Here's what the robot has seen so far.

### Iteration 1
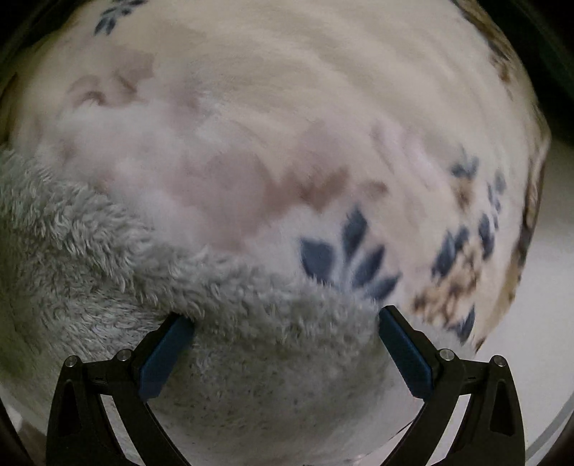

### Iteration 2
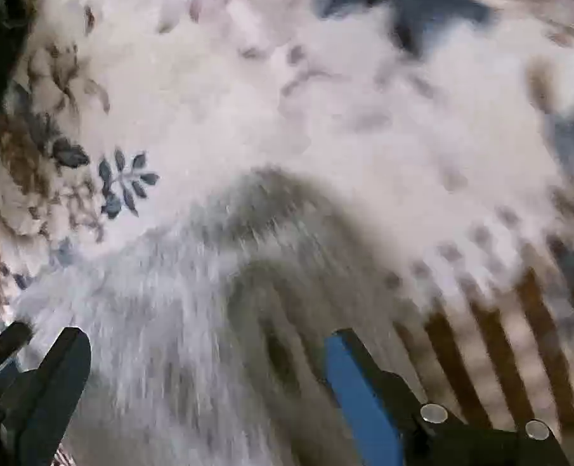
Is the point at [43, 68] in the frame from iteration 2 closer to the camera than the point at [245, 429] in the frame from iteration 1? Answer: No
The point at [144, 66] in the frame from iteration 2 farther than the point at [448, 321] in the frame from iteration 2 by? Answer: 0.044 m
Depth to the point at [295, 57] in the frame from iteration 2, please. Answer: 0.198 m
